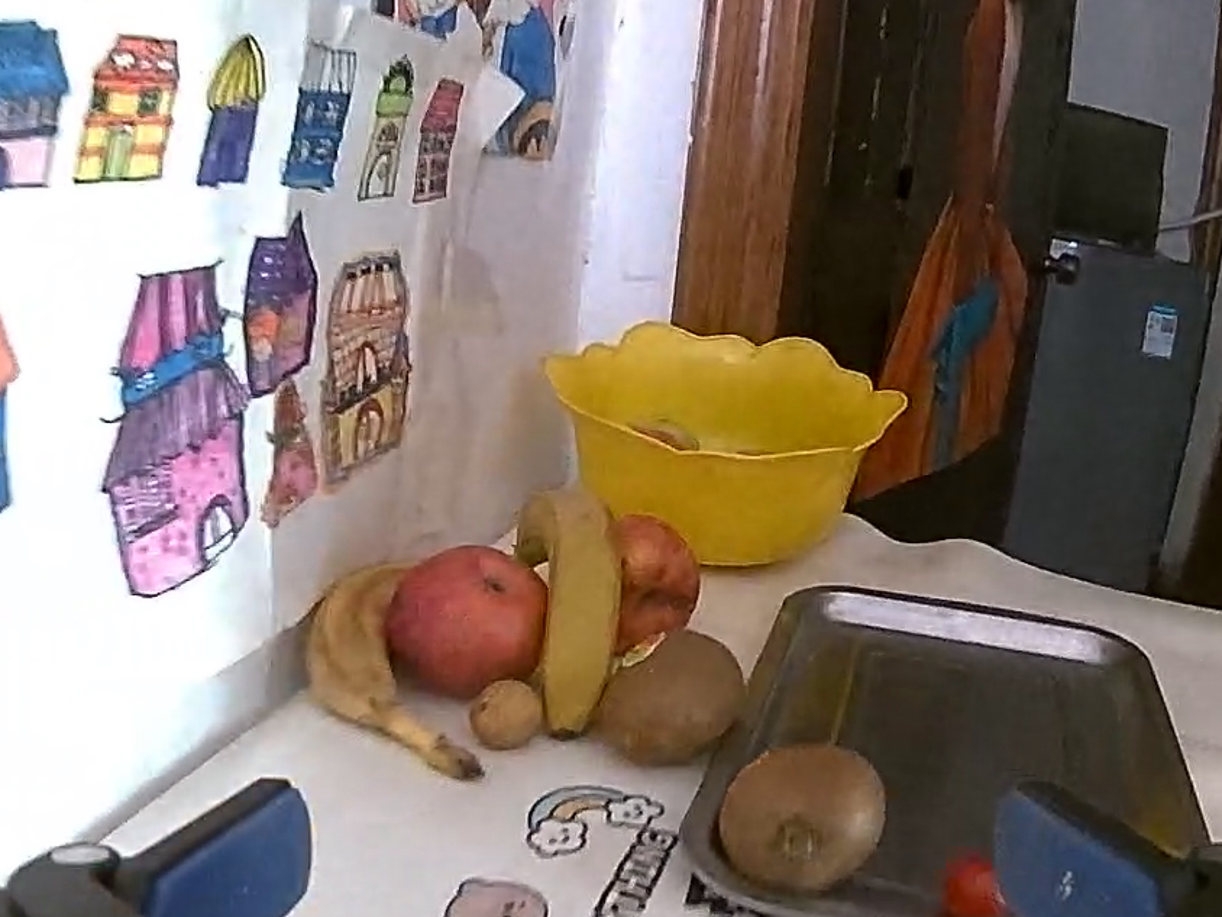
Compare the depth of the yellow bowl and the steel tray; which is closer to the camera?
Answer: steel tray
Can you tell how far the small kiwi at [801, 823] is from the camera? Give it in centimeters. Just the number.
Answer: 33.2
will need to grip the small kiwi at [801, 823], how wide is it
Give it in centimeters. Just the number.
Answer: 5.4
